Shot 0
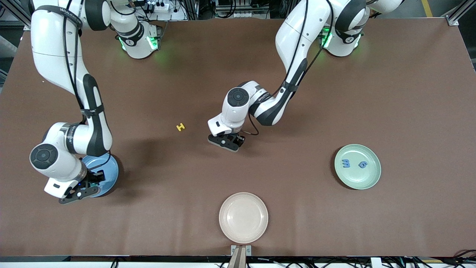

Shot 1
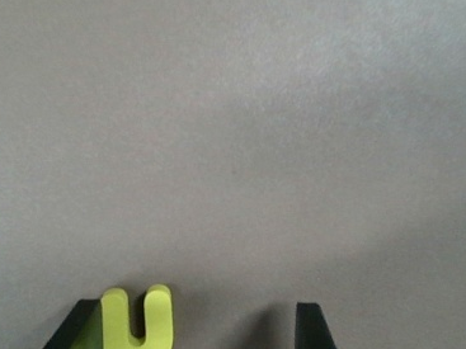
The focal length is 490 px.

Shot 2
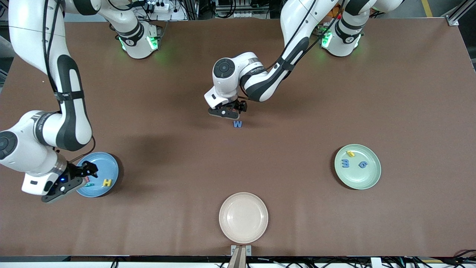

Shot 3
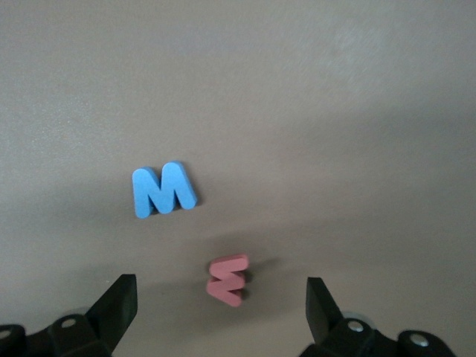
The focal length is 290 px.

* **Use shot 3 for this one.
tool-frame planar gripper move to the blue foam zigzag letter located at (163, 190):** 1 inch left and 2 inches up
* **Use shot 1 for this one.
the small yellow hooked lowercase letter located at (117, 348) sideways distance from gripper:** 1 inch left
